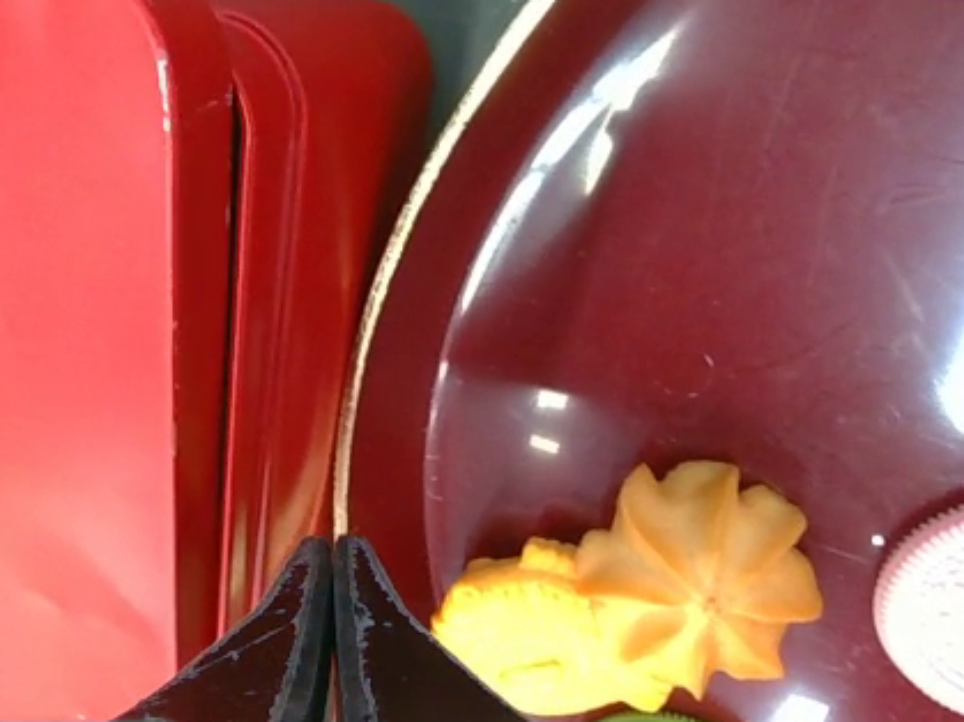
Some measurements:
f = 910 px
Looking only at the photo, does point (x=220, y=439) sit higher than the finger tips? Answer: Yes.
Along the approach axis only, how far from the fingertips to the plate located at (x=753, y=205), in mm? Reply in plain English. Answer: The approach-axis offset between the TCP and the plate located at (x=753, y=205) is 43mm.
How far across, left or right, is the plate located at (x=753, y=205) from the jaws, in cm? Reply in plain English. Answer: Taken left-right from the claw, the plate located at (x=753, y=205) is located 6.9cm right.
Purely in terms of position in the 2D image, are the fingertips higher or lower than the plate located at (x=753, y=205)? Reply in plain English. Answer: In the 2D image, the fingertips appear lower than the plate located at (x=753, y=205).
